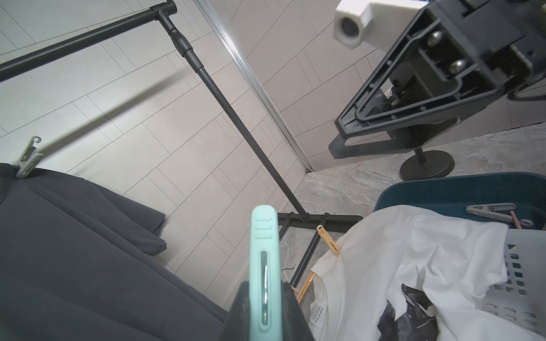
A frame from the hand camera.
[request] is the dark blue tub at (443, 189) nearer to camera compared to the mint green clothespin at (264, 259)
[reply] no
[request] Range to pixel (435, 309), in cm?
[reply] 25.6
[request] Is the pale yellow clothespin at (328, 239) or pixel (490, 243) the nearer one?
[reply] pixel (490, 243)
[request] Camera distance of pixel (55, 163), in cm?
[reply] 45.8
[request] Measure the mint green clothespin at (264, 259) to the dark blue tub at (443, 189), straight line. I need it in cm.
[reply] 48.8
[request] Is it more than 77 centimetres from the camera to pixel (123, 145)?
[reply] no
